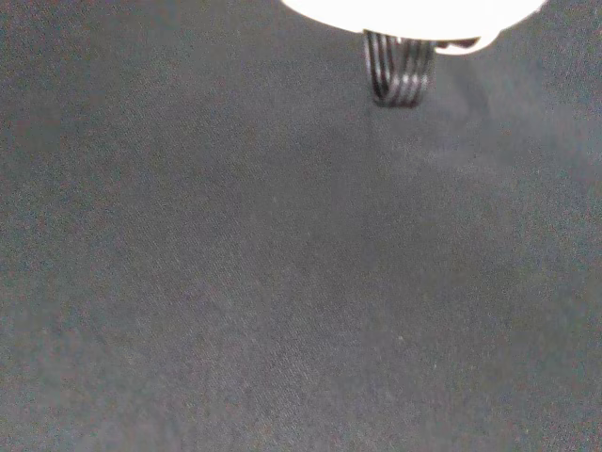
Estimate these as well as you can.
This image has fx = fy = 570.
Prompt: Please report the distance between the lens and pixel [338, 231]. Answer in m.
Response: 0.203 m

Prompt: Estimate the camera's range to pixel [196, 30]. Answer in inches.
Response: 8.1 in

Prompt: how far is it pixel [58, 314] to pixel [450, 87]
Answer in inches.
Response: 6.2 in

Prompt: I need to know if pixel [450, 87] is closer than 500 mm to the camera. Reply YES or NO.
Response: YES

